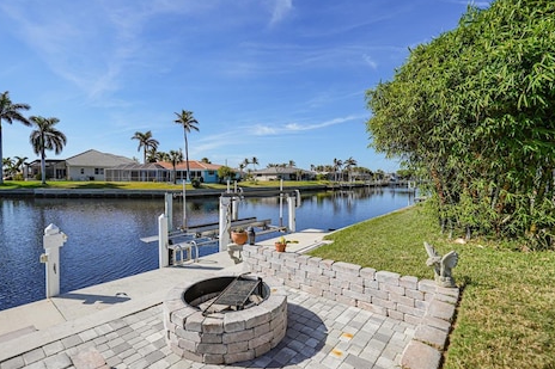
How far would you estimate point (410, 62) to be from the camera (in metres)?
9.38

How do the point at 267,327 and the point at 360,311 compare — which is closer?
the point at 267,327

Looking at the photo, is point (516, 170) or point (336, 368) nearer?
point (336, 368)

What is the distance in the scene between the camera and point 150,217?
1973cm

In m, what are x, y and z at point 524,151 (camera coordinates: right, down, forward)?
(4.61, -0.63, 5.78)

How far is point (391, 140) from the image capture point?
9256 millimetres

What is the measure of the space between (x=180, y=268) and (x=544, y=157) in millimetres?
8365

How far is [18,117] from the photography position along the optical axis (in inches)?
1365

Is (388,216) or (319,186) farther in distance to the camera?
(319,186)

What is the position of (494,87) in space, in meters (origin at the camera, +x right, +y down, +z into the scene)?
(3.92, -1.77, 5.54)

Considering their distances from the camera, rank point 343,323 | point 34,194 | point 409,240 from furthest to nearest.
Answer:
point 34,194 → point 409,240 → point 343,323

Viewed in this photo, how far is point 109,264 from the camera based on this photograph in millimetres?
9901

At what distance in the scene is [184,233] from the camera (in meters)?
10.9

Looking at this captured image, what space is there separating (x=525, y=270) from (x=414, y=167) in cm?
430

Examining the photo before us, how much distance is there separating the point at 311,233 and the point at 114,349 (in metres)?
8.89

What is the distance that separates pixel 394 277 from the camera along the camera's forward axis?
188 inches

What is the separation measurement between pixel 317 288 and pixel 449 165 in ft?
16.0

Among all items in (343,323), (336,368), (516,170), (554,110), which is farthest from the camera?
(516,170)

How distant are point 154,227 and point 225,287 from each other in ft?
43.0

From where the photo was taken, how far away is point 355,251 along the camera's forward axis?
299 inches

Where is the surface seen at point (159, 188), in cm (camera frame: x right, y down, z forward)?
(-1563, 48, 3654)

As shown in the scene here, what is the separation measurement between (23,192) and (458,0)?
135 feet

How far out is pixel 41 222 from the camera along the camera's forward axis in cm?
1659
